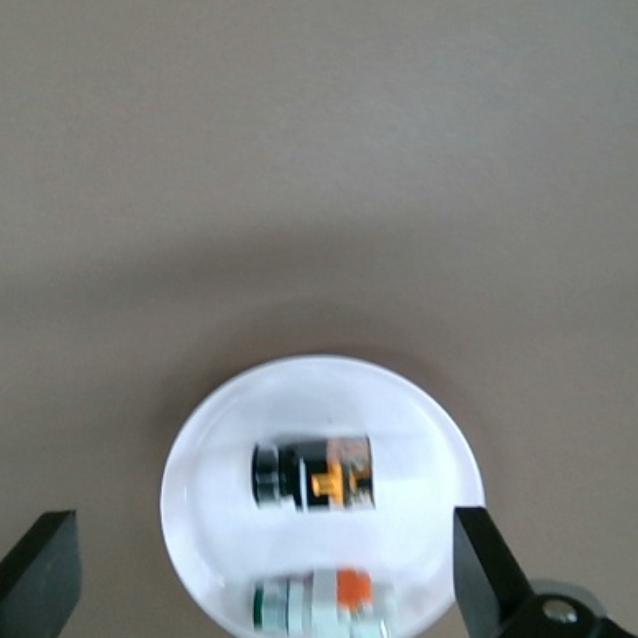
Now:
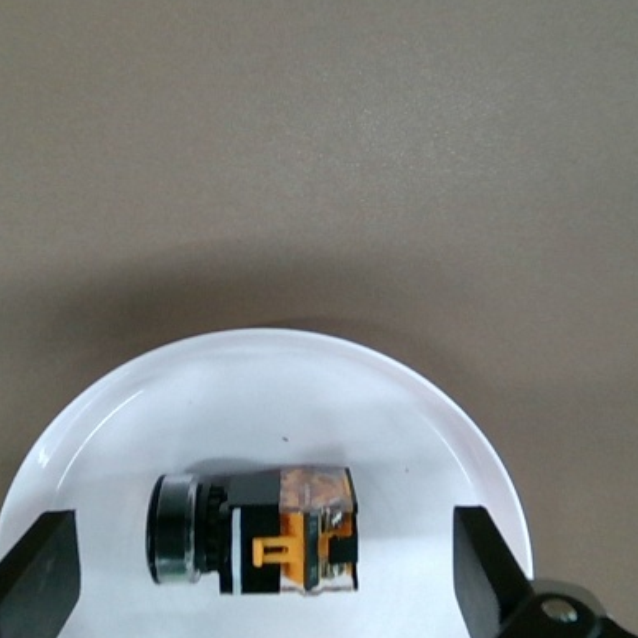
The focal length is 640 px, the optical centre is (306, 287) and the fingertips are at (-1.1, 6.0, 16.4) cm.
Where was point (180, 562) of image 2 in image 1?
[271, 494]
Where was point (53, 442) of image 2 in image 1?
[191, 427]
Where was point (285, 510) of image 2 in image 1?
[330, 463]
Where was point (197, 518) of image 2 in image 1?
[279, 469]
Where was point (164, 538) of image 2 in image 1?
[261, 480]
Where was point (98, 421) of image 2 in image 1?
[217, 413]
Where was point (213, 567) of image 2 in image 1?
[290, 494]
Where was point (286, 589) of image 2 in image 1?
[333, 509]
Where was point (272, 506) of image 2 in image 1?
[323, 461]
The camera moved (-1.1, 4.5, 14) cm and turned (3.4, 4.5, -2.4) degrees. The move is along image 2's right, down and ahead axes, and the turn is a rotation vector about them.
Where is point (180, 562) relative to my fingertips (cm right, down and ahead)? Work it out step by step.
Match in image 1: (271, 494)
Lens distortion: small, but the point shifts too little to triangulate reliably
Depth by eye ≈ 20.1 cm
Right of the camera = (x − centre x) × depth / focal length = (180 − 306) × 20.1 / 640 = -4.0 cm
Down from the camera = (y − centre y) × depth / focal length = (562 − 287) × 20.1 / 640 = 8.6 cm
From the fingertips = (right, down, depth) − fingertips = (-4.0, 8.6, 20.1) − (-1.1, 6.0, 16.4) = (-2.9, 2.6, 3.7) cm
Between the fingers? no
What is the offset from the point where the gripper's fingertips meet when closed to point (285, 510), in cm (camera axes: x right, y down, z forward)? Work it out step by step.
Match in image 1: (330, 463)
Lens distortion: small, but the point shifts too little to triangulate reliably
Depth by eye ≈ 20.2 cm
Right of the camera = (x − centre x) × depth / focal length = (285 − 306) × 20.2 / 640 = -0.7 cm
Down from the camera = (y − centre y) × depth / focal length = (510 − 287) × 20.2 / 640 = 7.0 cm
From the fingertips = (right, down, depth) − fingertips = (-0.7, 7.0, 20.2) − (-1.1, 6.0, 16.4) = (0.4, 1.0, 3.8) cm
Between the fingers? no
